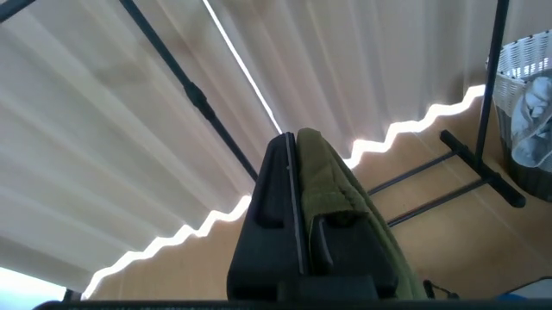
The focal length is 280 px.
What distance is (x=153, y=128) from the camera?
94.7 centimetres

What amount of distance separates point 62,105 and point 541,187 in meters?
1.478

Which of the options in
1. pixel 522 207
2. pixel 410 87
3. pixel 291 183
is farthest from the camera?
pixel 410 87

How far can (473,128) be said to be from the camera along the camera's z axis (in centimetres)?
113.4

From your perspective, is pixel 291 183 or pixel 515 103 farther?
pixel 515 103

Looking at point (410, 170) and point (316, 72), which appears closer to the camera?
point (316, 72)

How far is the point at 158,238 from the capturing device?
138.6 cm

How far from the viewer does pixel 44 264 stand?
1.308 m

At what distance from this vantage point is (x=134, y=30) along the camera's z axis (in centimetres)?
73.2

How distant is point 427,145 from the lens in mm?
1176

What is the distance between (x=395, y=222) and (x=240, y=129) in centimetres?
67.3

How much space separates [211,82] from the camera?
0.929m

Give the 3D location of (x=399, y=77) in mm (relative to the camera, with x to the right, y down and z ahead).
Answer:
(475, -285, 1053)

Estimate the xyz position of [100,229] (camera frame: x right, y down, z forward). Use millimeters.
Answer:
(-760, 335, 1247)

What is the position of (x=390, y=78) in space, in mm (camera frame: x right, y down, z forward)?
(438, -281, 1050)

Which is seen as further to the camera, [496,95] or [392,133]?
[392,133]

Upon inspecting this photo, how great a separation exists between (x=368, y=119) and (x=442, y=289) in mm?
645

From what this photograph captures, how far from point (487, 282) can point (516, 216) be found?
0.788 ft

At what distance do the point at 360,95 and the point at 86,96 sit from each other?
35.93 inches

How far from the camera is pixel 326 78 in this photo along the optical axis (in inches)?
38.51

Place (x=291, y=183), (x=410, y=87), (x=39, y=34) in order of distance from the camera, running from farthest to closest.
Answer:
1. (x=410, y=87)
2. (x=39, y=34)
3. (x=291, y=183)

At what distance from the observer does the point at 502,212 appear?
3.019 feet

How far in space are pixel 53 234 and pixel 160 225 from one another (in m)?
0.429
